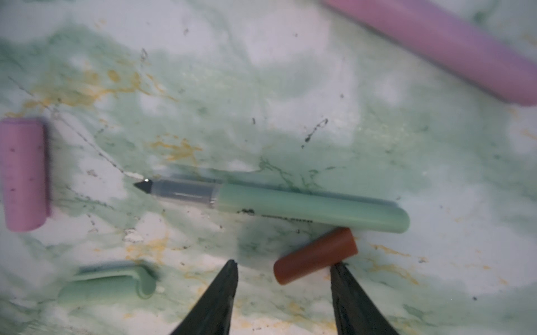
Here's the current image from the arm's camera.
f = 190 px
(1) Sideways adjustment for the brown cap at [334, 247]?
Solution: 2.5 cm to the right
